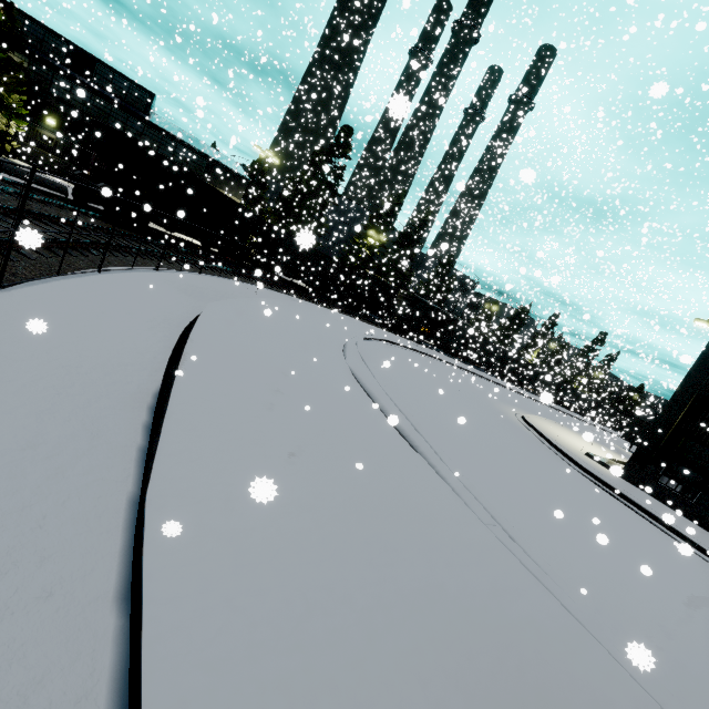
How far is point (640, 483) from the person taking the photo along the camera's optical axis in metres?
17.0

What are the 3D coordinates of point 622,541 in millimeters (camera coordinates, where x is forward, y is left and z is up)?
(9266, -6993, -4879)

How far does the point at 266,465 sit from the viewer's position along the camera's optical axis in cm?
450

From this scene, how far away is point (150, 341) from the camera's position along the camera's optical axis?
6.89 meters

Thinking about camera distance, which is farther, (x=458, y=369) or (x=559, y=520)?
(x=458, y=369)

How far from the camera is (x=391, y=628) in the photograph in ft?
10.2

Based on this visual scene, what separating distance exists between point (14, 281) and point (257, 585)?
7.35 metres

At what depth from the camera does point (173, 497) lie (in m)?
3.33

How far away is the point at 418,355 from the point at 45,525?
101ft

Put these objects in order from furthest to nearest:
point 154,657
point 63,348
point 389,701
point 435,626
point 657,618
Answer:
point 657,618 > point 63,348 > point 435,626 > point 389,701 > point 154,657

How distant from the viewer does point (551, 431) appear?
73.0ft

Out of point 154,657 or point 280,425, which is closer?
point 154,657

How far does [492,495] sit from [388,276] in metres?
44.1

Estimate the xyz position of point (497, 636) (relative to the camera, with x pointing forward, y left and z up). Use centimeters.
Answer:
(362, -146, -288)

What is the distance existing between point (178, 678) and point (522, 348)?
7920cm

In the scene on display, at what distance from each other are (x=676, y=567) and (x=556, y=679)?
9.08 metres

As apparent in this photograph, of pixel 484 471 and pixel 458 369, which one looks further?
pixel 458 369

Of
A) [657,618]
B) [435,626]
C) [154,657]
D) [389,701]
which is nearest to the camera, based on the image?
[154,657]

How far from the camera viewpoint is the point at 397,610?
3.31 metres

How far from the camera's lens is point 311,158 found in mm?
48312

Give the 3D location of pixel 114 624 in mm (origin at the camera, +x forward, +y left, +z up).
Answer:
(2557, 1730, -1945)

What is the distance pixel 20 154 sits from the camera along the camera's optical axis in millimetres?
28125

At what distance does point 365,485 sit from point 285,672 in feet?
9.45
